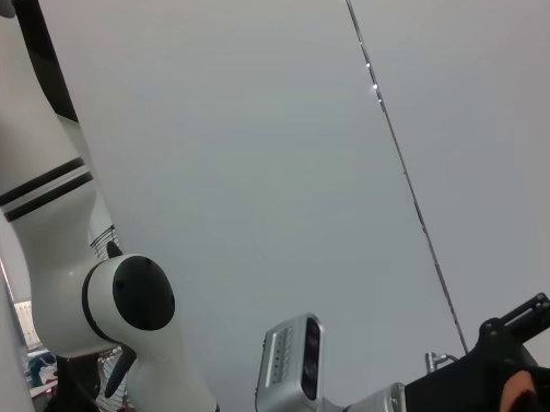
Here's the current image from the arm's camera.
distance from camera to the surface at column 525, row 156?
Maybe 827 millimeters.
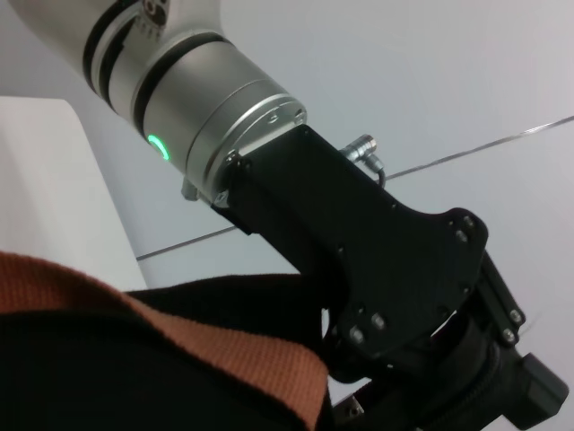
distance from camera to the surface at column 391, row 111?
Maybe 631 millimeters.
